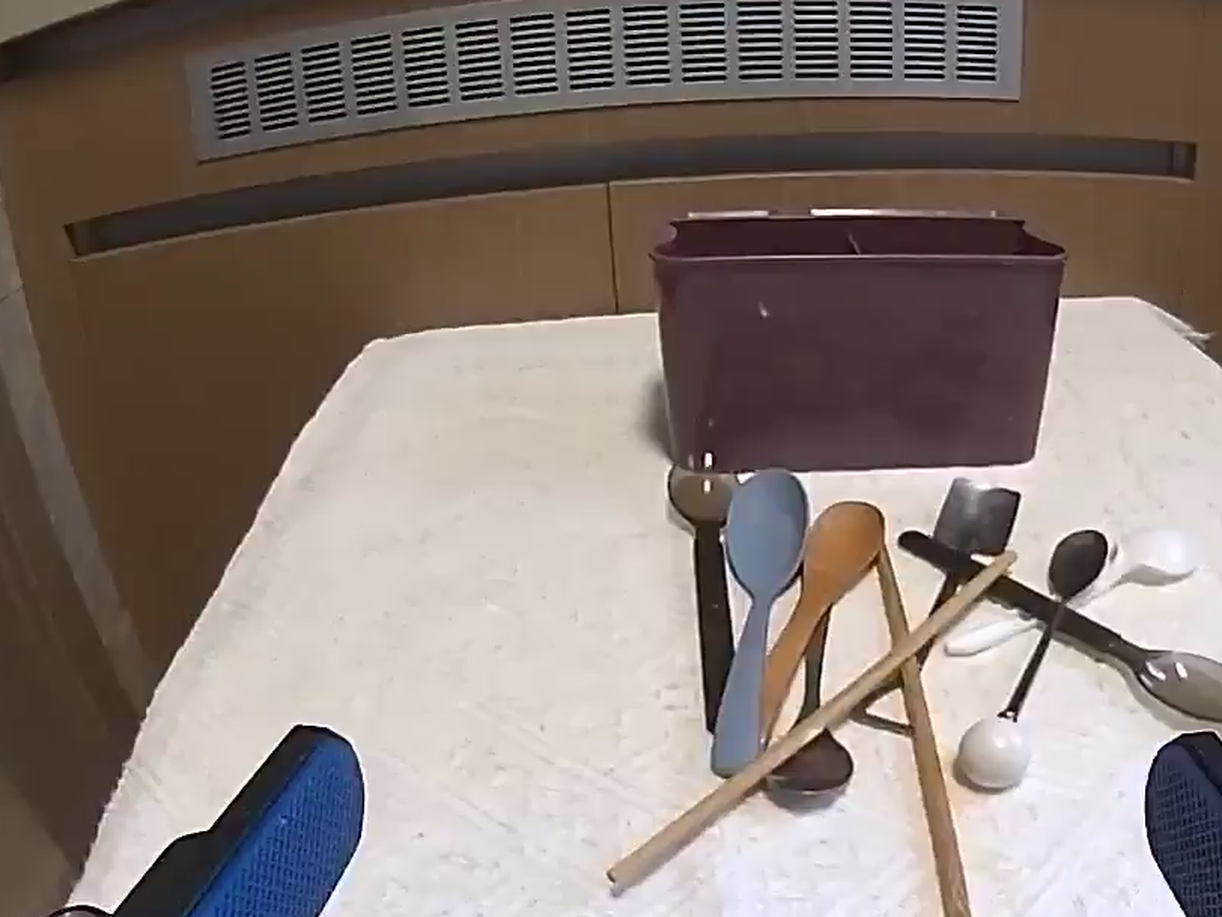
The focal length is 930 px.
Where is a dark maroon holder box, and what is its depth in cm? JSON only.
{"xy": [843, 341], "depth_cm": 40.8}
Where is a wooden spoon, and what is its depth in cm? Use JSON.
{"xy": [843, 544], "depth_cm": 37.0}
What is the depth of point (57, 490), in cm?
63.0
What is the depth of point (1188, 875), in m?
0.09
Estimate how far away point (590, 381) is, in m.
0.54
